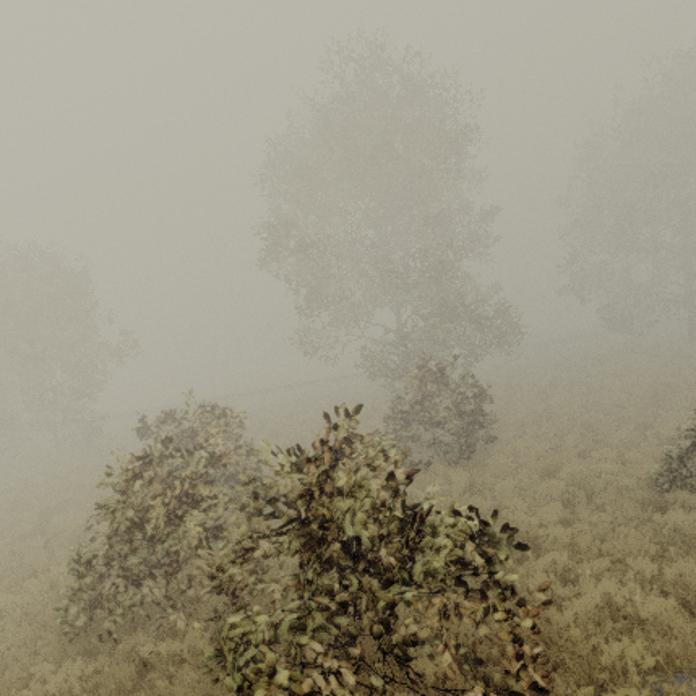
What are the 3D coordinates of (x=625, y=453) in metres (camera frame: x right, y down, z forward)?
(7.42, 2.89, 14.14)

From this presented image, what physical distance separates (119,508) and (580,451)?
510 inches

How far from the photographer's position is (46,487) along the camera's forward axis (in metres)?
20.1

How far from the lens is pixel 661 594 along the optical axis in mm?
7561

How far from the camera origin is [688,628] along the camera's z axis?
6198 mm

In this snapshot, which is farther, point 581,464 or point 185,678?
point 581,464

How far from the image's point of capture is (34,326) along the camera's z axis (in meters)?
27.7

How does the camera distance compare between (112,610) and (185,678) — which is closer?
(185,678)

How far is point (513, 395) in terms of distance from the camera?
26089 millimetres

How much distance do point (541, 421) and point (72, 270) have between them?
27.7 meters

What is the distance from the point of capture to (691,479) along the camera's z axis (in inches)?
432

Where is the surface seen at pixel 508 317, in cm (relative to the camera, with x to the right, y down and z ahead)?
(817, -145, 2719)

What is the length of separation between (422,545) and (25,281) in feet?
98.9

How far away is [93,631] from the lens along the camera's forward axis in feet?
27.5

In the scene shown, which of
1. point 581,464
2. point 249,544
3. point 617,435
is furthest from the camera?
point 617,435

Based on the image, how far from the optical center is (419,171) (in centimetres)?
2427

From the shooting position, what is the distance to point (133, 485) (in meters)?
7.95

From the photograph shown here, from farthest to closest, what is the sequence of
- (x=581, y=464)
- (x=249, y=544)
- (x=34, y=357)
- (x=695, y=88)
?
1. (x=695, y=88)
2. (x=34, y=357)
3. (x=581, y=464)
4. (x=249, y=544)

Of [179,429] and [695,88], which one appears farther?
[695,88]

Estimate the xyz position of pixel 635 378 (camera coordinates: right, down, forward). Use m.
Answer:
(13.84, 1.61, 25.77)

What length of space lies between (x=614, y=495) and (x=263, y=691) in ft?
31.4

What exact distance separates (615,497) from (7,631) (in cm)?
1242

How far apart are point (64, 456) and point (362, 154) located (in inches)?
873
